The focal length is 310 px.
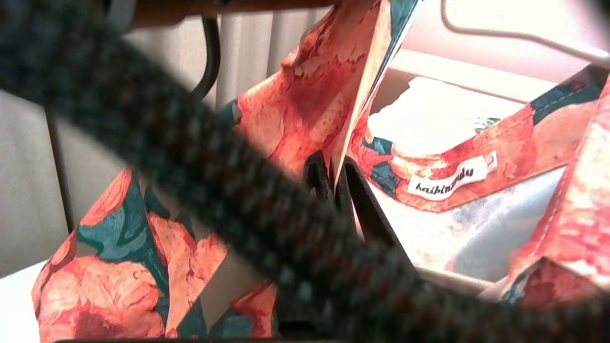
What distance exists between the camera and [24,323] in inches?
16.69

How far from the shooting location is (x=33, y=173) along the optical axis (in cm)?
87.2

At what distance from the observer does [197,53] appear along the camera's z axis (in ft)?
3.540

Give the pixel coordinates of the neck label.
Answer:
(448, 184)

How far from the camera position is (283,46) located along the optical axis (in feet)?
4.666

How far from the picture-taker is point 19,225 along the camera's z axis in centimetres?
83.2

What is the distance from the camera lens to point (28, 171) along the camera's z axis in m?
0.865

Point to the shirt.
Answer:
(305, 95)

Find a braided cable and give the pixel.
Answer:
(190, 162)

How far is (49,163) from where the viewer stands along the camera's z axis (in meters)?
0.906

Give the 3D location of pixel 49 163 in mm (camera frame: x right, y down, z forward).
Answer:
(-764, -24, 906)

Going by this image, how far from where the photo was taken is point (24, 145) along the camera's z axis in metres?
0.851

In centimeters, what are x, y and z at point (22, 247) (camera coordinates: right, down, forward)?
(-77.8, 21.0, 83.3)
